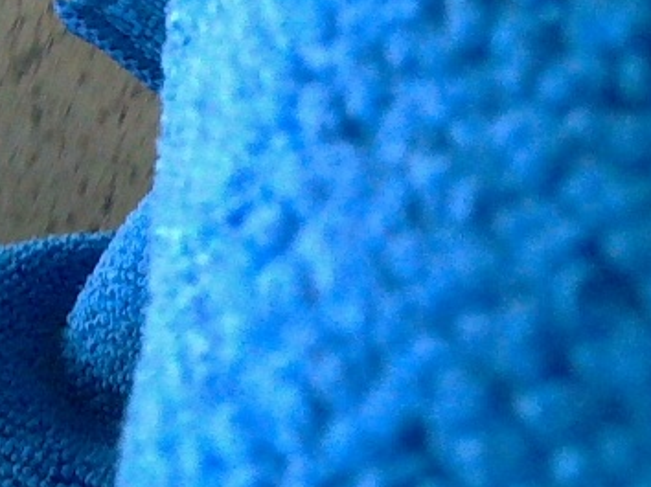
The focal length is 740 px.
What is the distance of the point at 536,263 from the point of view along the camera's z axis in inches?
2.75

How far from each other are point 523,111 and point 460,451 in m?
0.034

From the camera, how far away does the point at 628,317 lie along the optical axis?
6.5 cm

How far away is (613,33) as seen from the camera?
7.0 cm

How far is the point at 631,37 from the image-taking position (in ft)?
0.227

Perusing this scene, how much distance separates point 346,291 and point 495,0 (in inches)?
1.26

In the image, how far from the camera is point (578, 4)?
2.77 inches

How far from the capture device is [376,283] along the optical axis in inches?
2.89

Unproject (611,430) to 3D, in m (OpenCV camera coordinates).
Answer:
(0.025, 0.016, 0.062)

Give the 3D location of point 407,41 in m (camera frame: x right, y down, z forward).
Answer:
(0.008, -0.020, 0.074)

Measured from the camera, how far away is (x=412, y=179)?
75mm

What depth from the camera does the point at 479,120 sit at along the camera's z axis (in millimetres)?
74

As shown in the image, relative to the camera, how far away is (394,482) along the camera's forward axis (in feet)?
0.225

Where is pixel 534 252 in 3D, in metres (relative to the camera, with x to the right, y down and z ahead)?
(0.020, 0.001, 0.070)

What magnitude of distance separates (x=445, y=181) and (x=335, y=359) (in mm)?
21

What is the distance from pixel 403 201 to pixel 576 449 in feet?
0.095
